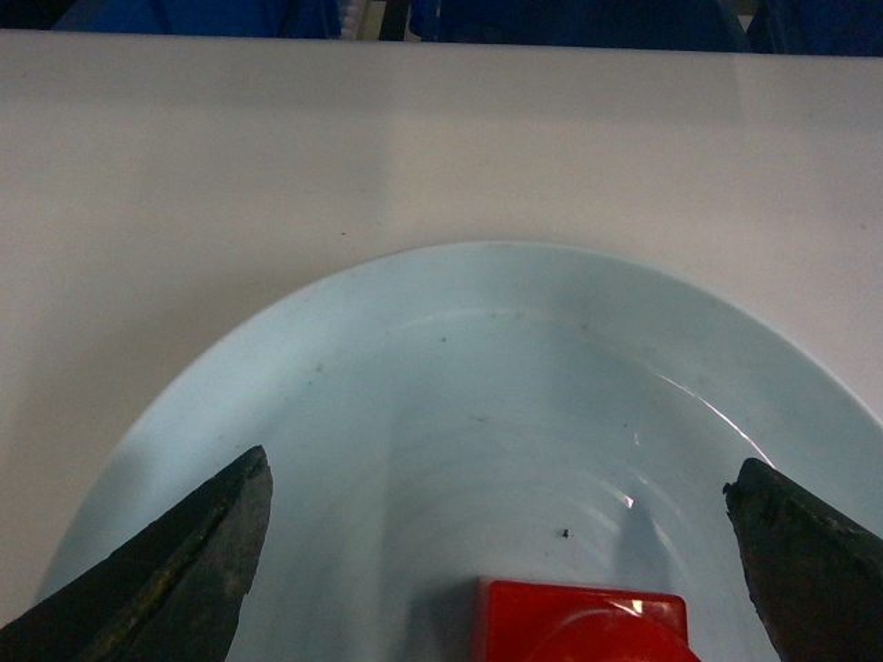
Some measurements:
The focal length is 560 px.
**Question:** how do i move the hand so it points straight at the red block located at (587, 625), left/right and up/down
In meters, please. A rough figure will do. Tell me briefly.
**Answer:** Correction is 0.01 meters right and 0.02 meters down.

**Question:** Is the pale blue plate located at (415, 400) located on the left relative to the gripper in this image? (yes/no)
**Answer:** yes

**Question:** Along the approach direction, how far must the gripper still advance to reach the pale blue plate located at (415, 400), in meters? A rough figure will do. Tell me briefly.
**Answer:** About 0.03 meters along the axis.

